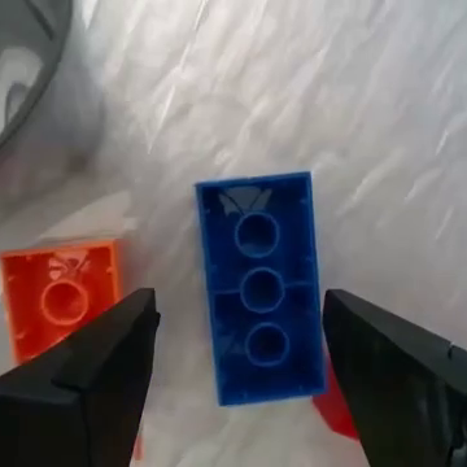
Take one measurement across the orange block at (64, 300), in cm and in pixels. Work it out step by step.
Physical size ≈ 3.5 cm
Edge pixels: (7, 307), (120, 294)
Size in pixels = sqrt((120 - 7)^2 + (307 - 294)^2) = 114 px
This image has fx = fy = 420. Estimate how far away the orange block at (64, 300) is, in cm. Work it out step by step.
Depth = focal length * physical size / size in pixels = 420 * 3.5 / 114 = 12.9 cm
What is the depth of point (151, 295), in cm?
10.1
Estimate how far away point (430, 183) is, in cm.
14.2
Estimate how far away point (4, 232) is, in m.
0.135
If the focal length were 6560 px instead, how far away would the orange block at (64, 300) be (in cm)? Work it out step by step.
Depth = focal length * physical size / size in pixels = 6560 * 3.5 / 114 = 201.4 cm
